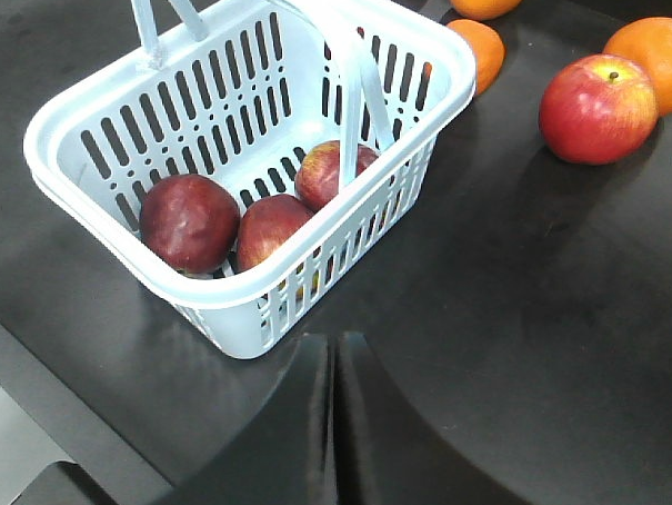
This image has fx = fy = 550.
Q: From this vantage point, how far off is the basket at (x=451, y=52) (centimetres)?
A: 39.0 cm
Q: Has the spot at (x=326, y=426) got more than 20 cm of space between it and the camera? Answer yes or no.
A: No
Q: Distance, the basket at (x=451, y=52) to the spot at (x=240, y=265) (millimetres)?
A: 213 mm
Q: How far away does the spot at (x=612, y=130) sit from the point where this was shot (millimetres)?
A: 443 mm
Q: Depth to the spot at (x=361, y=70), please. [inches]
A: 10.1 in
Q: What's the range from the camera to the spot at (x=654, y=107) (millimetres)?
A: 441 mm
